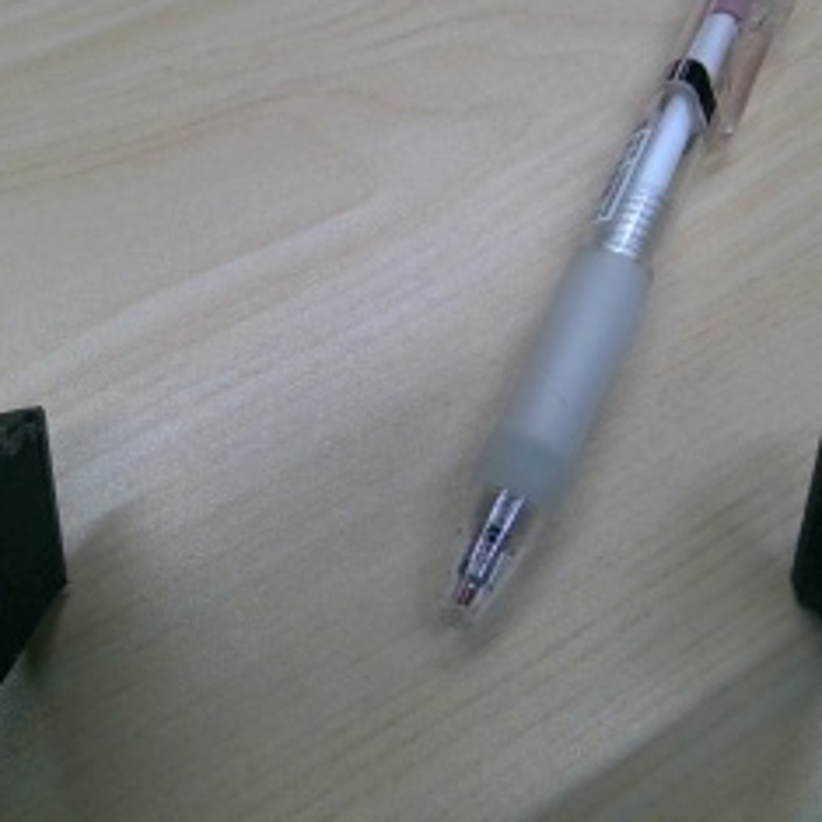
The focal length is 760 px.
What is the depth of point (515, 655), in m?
0.093
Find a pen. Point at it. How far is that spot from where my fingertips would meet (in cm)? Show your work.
Where the fingertips would meet: at (425, 453), depth: about 11.4 cm
Pen: at (536, 438), depth: about 9.5 cm
Forward = object depth - fingertip depth = 9.5 - 11.4 = -1.9 cm
Right of the fingertips: about 1.2 cm
Down from the fingertips: about -0.3 cm
Distance = sqrt(forward^2 + right^2 + down^2) = sqrt((-1.9)^2 + 1.2^2 + (-0.3)^2) = 2.3 cm
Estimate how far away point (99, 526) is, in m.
0.101
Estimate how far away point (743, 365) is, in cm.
11.0
